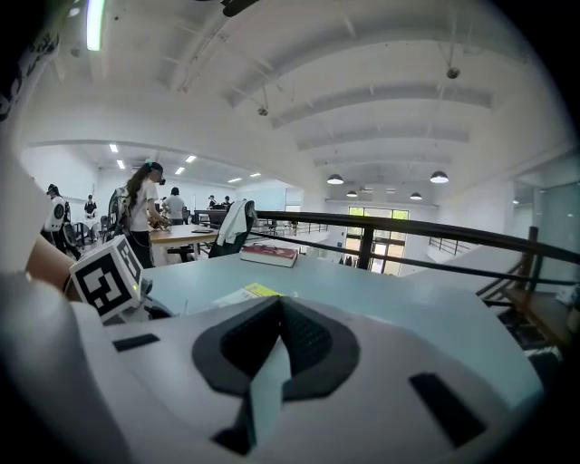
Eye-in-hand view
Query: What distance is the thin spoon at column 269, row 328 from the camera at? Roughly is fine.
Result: The camera can't see the thin spoon from here.
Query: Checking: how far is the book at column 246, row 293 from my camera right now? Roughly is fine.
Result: 0.4 metres
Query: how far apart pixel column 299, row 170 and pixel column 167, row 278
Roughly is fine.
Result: 5.5 metres
